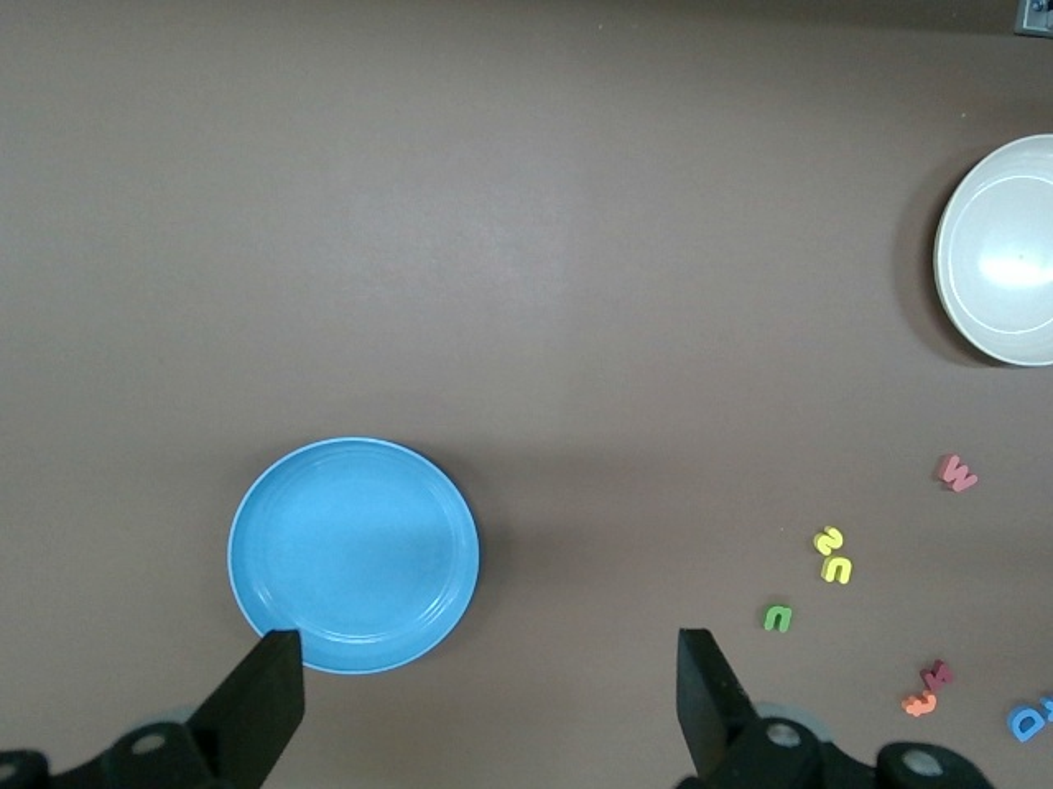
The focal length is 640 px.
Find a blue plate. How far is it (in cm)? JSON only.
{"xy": [354, 554], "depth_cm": 53.3}
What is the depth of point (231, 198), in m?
0.496
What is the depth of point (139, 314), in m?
0.498
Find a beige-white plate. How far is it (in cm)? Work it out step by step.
Pixel: (1004, 247)
Opposite edges: (992, 152), (992, 359)
Size in pixels = 359 - 152 = 207 px
Real size: about 17.7 cm
Depth = focal length * real size / size in pixels = 640 * 17.7 / 207 = 54.7 cm
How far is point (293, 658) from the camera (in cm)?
14.6
